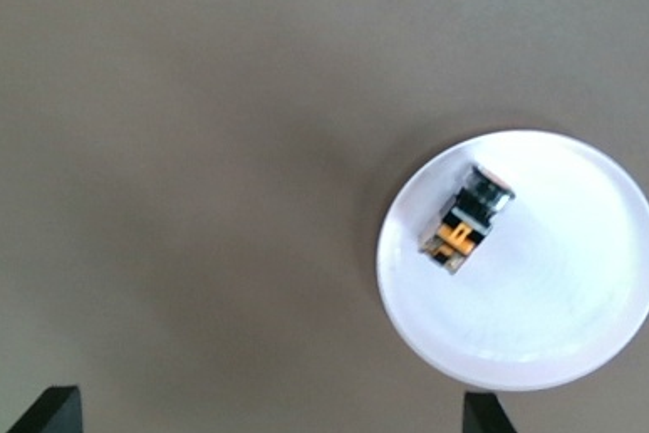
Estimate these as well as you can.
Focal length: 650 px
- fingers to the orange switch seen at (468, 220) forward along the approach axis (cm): 24.6
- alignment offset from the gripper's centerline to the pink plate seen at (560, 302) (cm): right 18.0; down 6.5
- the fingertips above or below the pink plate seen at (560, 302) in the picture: below
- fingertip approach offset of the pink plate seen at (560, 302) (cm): 27.8
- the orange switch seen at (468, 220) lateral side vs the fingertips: right
